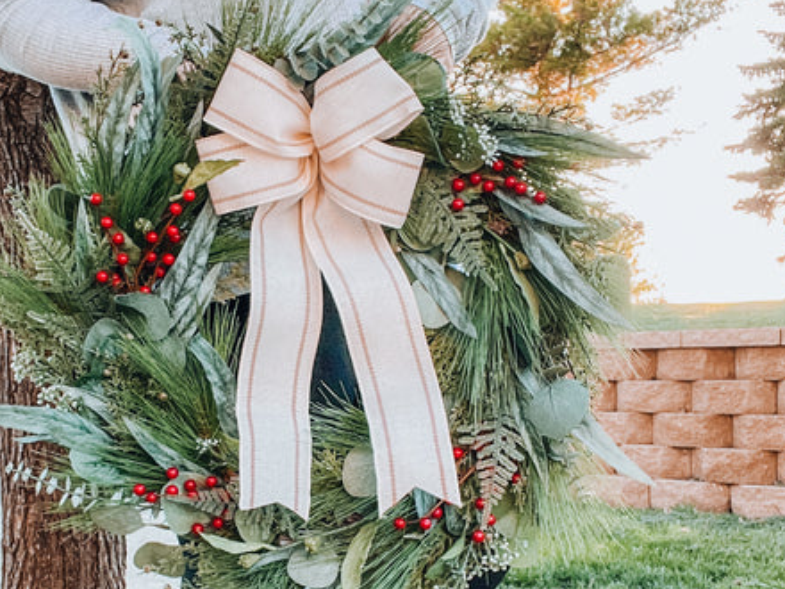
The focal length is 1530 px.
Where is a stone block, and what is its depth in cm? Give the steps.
Location: (735, 466)
Opposite edges: (693, 463), (776, 468)
Size in pixels = √((776 − 693)² + (468 − 463)²) = 83 px
Real size ≈ 26.8 cm
Depth = focal length × real size ÷ size in pixels = 1530 × 26.8 ÷ 83 = 494.0 cm
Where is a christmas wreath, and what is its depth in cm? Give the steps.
Location: (236, 389)
Opposite edges: (102, 79), (514, 550)
Size in pixels = √((514 − 102)² + (550 − 79)²) = 626 px
Real size ≈ 61.3 cm
Depth = focal length × real size ÷ size in pixels = 1530 × 61.3 ÷ 626 = 149.8 cm
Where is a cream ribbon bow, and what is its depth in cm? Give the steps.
Location: (343, 245)
Opposite edges: (272, 66), (382, 513)
Size in pixels = √((382 − 272)² + (513 − 66)²) = 460 px
Real size ≈ 44.4 cm
Depth = focal length × real size ÷ size in pixels = 1530 × 44.4 ÷ 460 = 147.7 cm
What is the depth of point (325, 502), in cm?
150.2
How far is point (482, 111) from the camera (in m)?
1.51
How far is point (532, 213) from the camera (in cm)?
151.8
